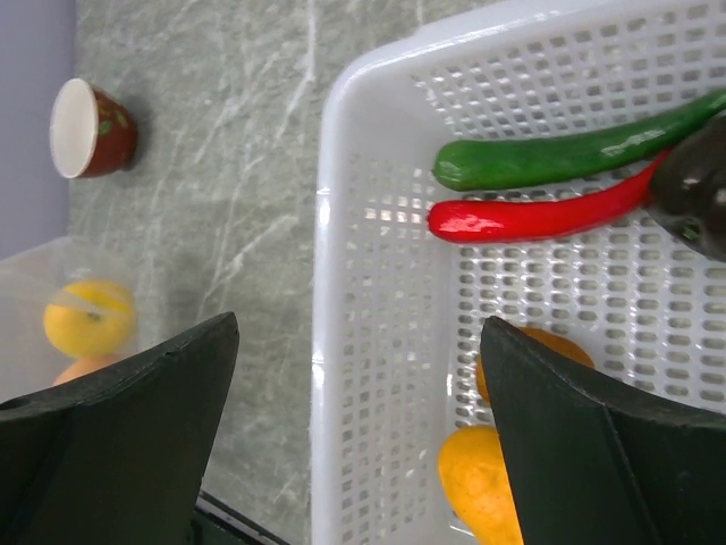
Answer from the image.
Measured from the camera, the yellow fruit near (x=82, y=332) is 400mm away.
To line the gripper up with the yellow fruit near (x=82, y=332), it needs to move 258mm to the left.
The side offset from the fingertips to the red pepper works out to 62mm to the right.
